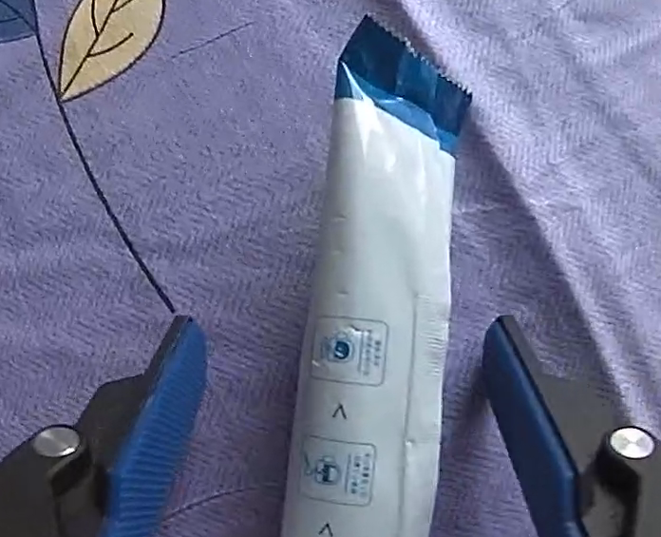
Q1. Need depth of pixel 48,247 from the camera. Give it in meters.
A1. About 0.132 meters.

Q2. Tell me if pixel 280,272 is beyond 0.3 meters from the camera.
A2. No.

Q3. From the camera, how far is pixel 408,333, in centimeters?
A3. 10.2 centimeters from the camera.

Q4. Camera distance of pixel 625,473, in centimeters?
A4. About 7.3 centimeters.

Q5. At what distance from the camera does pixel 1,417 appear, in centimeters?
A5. Around 12.4 centimeters.

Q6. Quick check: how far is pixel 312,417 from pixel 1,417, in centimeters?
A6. My estimate is 8.2 centimeters.

